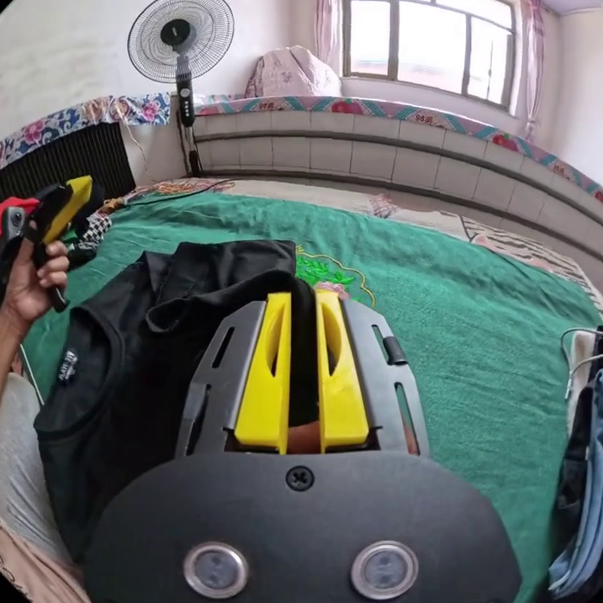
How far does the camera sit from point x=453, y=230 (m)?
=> Approx. 0.689 m.
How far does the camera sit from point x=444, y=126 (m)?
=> Approx. 0.939 m.
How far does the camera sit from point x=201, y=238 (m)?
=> Approx. 0.657 m.
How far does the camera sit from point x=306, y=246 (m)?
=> Approx. 0.596 m.
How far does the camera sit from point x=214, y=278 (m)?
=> Approx. 0.473 m.
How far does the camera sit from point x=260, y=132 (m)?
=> Approx. 1.323 m.
